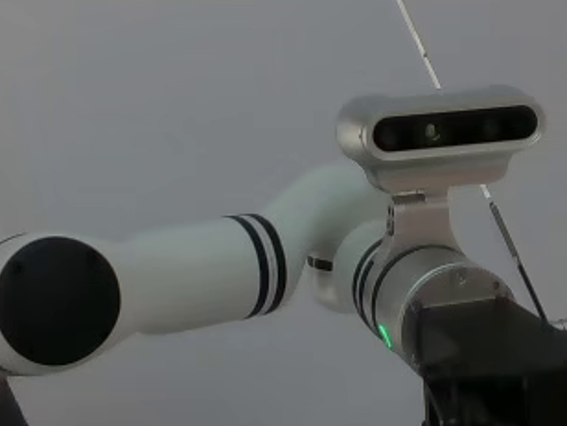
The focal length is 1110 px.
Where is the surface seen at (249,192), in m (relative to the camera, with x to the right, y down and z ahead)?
(-0.027, -0.016, 0.897)

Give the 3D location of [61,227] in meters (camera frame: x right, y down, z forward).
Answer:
(-0.178, 0.012, 0.906)

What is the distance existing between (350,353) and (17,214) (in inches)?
11.46

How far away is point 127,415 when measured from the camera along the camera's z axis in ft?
2.993

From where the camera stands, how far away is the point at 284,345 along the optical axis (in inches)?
35.49

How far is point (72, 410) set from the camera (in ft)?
2.998

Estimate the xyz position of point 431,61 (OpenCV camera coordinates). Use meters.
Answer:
(0.118, -0.120, 0.878)

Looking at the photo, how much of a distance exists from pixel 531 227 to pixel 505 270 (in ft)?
0.132

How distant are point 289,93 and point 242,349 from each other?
210mm

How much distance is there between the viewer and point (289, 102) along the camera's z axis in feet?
2.908

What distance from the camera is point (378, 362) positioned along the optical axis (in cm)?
90.0

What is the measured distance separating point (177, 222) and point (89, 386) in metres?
0.150

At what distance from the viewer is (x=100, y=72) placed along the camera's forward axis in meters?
0.891

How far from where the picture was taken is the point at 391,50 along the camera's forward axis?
0.875m

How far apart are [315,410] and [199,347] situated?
107 mm

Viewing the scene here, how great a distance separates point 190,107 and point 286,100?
0.077 m

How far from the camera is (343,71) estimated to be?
2.888 ft

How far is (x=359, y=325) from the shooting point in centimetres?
89.8
